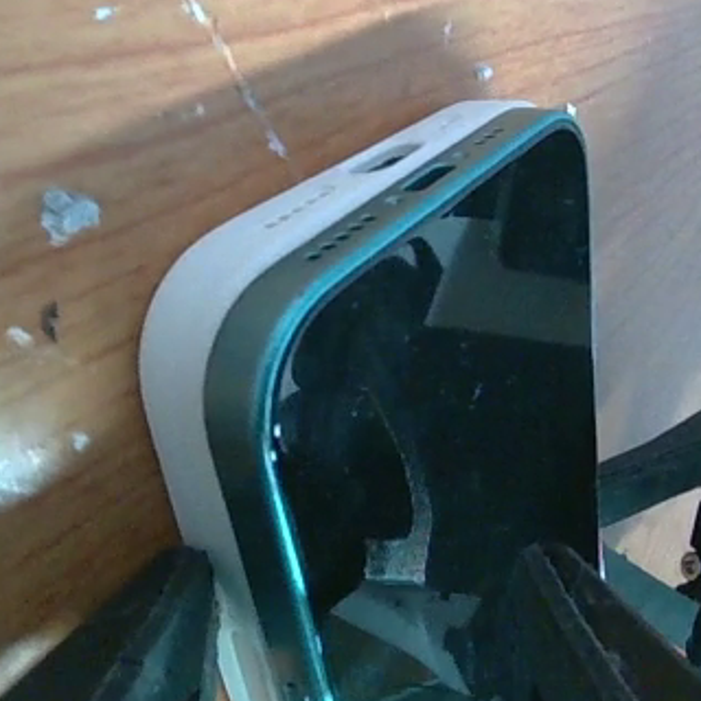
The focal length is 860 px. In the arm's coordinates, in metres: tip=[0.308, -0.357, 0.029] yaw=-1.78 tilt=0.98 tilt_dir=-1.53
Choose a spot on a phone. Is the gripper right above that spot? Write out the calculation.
Phone: pixel (369, 353)
Going straight down, the gripper lands at: (366, 598)
Error right in the picture ~ 0.000 m
Error up in the picture ~ 0.029 m
Picture right, in the arm's axes = (cos(yaw), sin(yaw)) = (cos(-1.78), sin(-1.78)) = (-0.208, -0.978)
Picture up, in the arm's axes = (-sin(yaw), cos(yaw)) = (0.978, -0.208)
Move = error right * picture right + error up * picture up = 0.000 * (-0.208, -0.978) + 0.029 * (0.978, -0.208) = (0.028, -0.006) m
New position = tip + move = (0.308, -0.357) + (0.028, -0.006) = (0.336, -0.363) m
Distance to move = sqrt(0.028**2 + (-0.006)**2) = 0.029 m
Lined up (within 0.02 m)? 0.029 >= 0.02, so no
